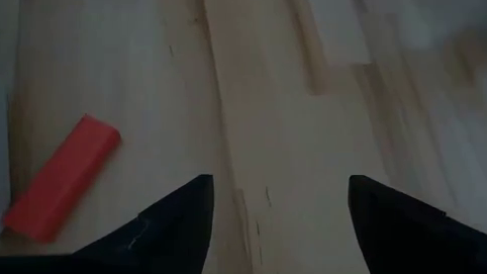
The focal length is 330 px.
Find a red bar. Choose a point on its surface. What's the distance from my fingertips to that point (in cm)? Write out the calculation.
Where the fingertips would meet: at (284, 188), depth ≈ 10.9 cm
Red bar: at (60, 177), depth ≈ 19.2 cm
Forward = object depth - fingertip depth = 19.2 - 10.9 = 8.3 cm
Right of the fingertips ≈ -12.4 cm
Down from the fingertips ≈ 0.8 cm
Straight-line distance = √(forward² + right² + down²) = √(8.3² + (-12.4)² + 0.8²) = 14.9 cm
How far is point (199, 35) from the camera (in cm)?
26.3
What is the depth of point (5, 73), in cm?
22.4
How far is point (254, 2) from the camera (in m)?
0.28
